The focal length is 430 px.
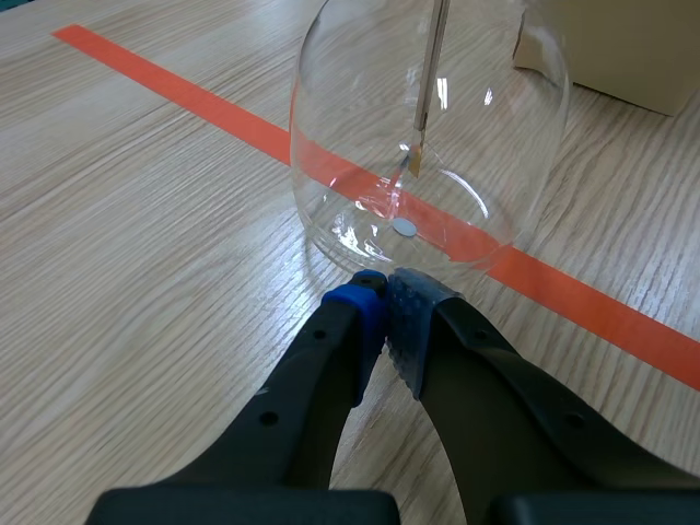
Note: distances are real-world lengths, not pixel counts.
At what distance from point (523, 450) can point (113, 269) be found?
16.4 centimetres

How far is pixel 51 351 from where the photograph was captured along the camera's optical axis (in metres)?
0.154

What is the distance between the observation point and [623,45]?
0.756 feet

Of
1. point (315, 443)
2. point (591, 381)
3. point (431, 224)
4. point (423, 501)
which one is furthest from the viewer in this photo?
point (431, 224)

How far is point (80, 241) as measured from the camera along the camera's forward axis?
0.184 metres

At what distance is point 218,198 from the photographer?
0.199m

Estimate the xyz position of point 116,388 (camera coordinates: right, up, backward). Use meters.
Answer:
(-0.081, -0.040, -0.146)

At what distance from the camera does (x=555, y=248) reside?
18.4 centimetres

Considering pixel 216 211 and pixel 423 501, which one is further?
pixel 216 211

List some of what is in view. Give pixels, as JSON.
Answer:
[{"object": "rod", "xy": [430, 74]}]

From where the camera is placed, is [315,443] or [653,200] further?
[653,200]

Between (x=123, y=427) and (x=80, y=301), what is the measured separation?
0.057m

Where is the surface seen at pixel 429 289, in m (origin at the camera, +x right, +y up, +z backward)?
(0.023, -0.005, -0.134)

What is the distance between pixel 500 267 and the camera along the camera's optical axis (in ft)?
0.583

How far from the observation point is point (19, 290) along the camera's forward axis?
0.169m

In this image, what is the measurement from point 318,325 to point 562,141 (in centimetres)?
18.3

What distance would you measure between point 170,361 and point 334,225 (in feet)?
0.275

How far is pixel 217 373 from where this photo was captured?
149 mm
